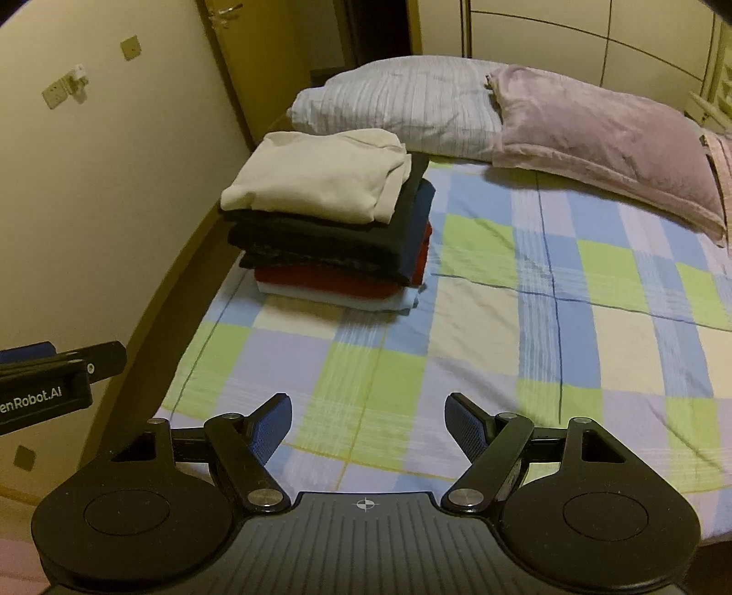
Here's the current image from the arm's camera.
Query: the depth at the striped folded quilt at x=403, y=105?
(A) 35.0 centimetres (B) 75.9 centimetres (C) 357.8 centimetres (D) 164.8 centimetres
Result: (B) 75.9 centimetres
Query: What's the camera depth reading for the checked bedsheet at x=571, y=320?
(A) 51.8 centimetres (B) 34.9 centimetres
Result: (A) 51.8 centimetres
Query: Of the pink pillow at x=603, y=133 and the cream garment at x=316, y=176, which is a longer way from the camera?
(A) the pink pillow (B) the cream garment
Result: (A) the pink pillow
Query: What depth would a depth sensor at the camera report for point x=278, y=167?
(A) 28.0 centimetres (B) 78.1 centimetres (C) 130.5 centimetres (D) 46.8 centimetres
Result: (D) 46.8 centimetres
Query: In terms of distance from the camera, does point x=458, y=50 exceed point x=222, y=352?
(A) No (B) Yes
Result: (B) Yes
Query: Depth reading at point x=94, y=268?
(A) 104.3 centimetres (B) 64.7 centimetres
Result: (A) 104.3 centimetres
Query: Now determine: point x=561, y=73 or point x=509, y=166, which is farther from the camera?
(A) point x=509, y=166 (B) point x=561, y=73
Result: (B) point x=561, y=73
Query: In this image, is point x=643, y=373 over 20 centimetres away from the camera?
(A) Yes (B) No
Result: (A) Yes
